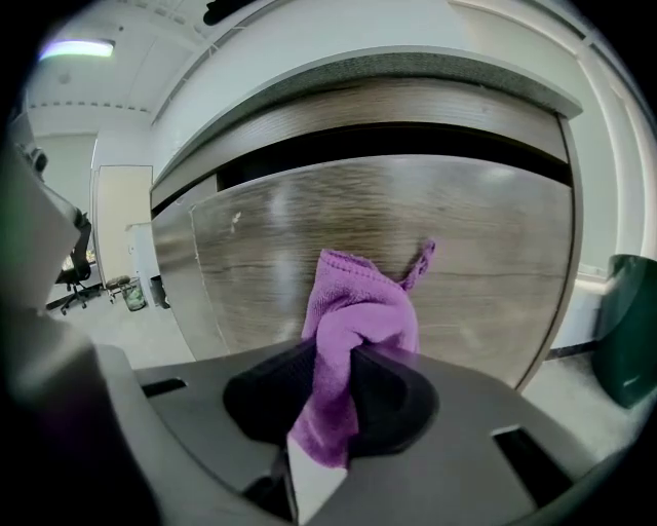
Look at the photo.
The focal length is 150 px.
- Quick one: depth of the purple cloth at pixel (359, 307) in cm? Just the number.
= 10.0
- Compute the depth of the sink cabinet at pixel (463, 237) in camera coordinates. (Unit: cm) Just the number.
= 8.5
- what is distance between the purple cloth at pixel (359, 307) and the sink cabinet at pixel (463, 237)
(Unit: cm) Just the number.
= 8.6
- Please compare pixel (446, 233) and pixel (305, 129) and say which is nearer to the camera.
= pixel (446, 233)
- How far away does pixel (428, 163) sit from the point where this was shot in cm? Just the number.
= 8.1
- Find the depth of pixel (246, 141). (Unit: cm) Just the number.
= 13.8
- pixel (350, 338) or pixel (220, 322) nearer to camera
= pixel (350, 338)
